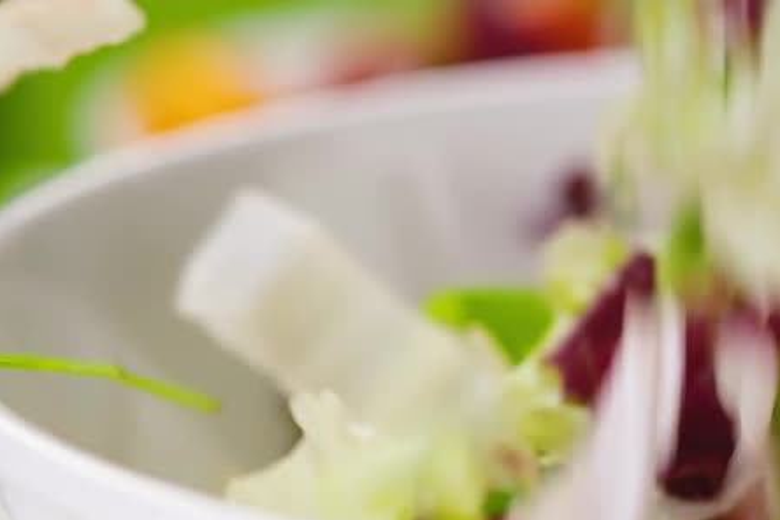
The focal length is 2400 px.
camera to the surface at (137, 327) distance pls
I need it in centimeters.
Roughly 45.3 cm from the viewpoint.
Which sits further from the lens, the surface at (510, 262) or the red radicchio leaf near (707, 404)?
My answer is the surface at (510, 262).
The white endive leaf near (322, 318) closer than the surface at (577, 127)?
Yes
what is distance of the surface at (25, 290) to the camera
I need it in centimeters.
42.3 cm or so.
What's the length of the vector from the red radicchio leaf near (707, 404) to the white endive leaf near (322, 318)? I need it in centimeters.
Estimated: 10.5 cm.
